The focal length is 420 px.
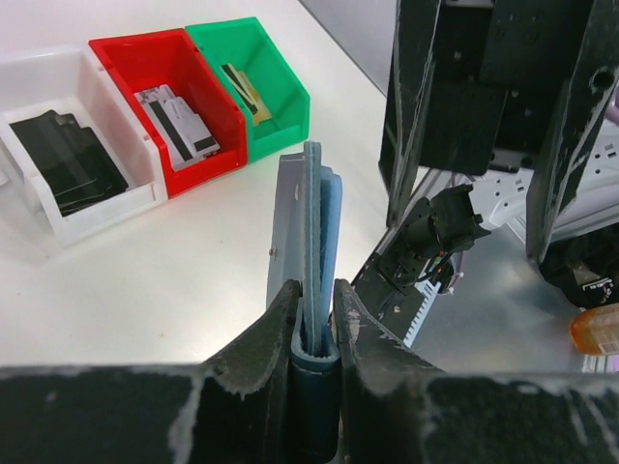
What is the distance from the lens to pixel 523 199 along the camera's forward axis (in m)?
0.53

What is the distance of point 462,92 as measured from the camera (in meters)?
0.22

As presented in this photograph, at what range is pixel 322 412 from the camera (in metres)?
0.09

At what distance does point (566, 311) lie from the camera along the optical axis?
0.87 metres

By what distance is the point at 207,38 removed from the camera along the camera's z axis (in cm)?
55.6

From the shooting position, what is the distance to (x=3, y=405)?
0.03m

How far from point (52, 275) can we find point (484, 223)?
51.6 cm

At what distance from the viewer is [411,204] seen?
71.7 centimetres

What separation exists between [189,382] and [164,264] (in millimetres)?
475

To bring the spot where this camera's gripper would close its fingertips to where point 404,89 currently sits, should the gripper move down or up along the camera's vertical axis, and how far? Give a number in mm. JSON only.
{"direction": "up", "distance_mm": 85}

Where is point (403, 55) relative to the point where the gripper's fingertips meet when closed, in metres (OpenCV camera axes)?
(0.041, -0.101, 0.044)

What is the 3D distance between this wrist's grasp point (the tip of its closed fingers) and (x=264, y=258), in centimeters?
40.8

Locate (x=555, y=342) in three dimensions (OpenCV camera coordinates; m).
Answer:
(0.491, 0.221, 0.813)

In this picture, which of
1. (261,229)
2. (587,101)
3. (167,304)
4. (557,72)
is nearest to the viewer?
(587,101)

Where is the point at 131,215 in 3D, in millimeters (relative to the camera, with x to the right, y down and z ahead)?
(-193, -18, 457)

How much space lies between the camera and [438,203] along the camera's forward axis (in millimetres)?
601

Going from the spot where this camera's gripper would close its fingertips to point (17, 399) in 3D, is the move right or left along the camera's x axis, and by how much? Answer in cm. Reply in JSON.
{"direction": "left", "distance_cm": 2.6}

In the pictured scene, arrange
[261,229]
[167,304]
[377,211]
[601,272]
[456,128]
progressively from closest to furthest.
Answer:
1. [456,128]
2. [167,304]
3. [261,229]
4. [377,211]
5. [601,272]

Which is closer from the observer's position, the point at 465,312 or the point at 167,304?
the point at 167,304

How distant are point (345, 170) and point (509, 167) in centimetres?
46.6

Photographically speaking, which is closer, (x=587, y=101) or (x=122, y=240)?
(x=587, y=101)

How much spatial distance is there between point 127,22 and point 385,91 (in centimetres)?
51.0

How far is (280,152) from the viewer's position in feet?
2.06

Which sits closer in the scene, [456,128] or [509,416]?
[509,416]

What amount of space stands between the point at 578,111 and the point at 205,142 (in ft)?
1.48

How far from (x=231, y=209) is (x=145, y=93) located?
7.21 inches

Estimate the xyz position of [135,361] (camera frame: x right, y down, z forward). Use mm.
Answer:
(-178, 132, 432)
